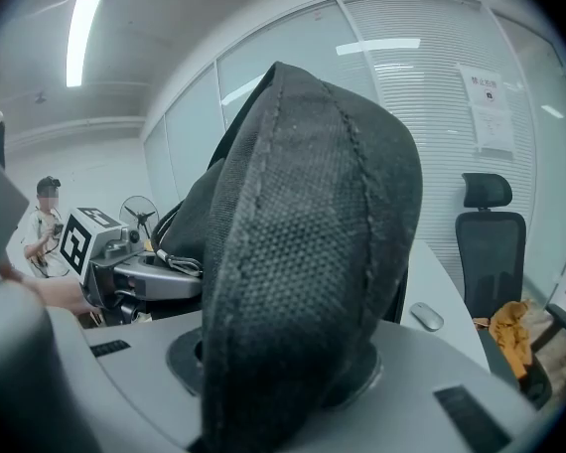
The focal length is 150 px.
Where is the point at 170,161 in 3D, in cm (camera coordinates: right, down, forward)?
(-143.0, -83.7, 153.4)

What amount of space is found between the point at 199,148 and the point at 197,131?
171 mm

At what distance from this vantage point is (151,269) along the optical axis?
0.391 feet

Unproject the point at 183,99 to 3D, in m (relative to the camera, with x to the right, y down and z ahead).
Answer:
(-1.059, -1.380, 1.128)

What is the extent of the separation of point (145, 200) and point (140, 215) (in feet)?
0.83

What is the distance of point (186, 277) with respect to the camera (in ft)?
0.41

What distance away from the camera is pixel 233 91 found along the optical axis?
87.6cm

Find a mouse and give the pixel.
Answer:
(427, 318)

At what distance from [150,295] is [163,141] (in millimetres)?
2357

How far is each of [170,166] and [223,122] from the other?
112.5cm

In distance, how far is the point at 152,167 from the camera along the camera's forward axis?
1.85m

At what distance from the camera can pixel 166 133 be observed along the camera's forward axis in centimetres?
142.0

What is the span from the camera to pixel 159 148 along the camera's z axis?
159.3 centimetres

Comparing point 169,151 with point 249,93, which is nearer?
point 249,93

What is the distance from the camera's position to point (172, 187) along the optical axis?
1.67 metres

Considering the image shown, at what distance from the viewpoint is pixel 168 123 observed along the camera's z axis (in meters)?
1.35
